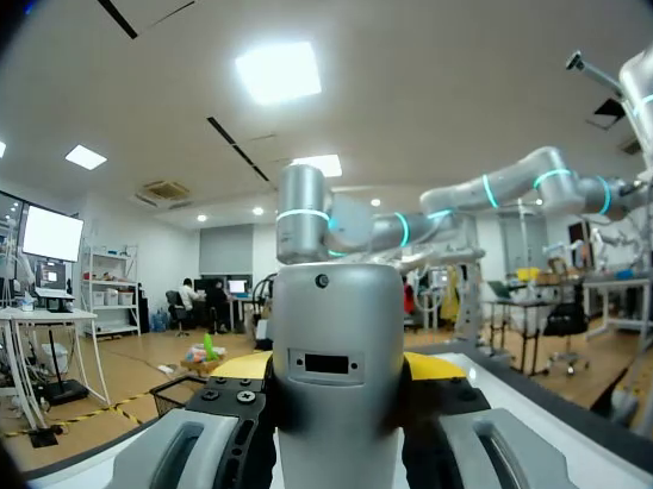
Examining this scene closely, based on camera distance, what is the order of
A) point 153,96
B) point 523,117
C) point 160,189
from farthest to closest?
point 160,189 → point 523,117 → point 153,96

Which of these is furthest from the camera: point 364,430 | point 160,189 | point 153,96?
point 160,189

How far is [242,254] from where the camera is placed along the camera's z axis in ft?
17.363

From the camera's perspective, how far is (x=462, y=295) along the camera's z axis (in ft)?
6.930

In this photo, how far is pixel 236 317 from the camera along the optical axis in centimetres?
502.5

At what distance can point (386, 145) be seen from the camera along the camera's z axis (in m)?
2.950

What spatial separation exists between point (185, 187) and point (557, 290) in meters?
6.888

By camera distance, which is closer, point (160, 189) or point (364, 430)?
point (364, 430)

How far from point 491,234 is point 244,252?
17.279 ft

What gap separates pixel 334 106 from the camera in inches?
86.99

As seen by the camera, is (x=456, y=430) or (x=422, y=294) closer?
(x=456, y=430)

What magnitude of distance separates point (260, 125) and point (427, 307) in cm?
410.0

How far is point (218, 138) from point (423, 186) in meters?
3.350

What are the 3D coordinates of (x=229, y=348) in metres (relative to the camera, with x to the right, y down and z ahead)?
(-1.530, 1.598, 3.494)

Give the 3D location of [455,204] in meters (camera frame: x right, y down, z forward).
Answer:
(0.388, -0.124, 0.686)

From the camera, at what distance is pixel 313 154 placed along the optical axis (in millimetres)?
3130

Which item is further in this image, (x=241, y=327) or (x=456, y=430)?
(x=241, y=327)

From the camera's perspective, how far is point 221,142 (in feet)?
8.661

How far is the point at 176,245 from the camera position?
510.2cm

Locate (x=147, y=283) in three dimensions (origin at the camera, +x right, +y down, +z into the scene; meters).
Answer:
(-3.688, 0.784, 4.181)

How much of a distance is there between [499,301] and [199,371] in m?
3.081

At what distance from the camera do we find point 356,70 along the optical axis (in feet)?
5.682

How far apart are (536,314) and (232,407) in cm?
247.6
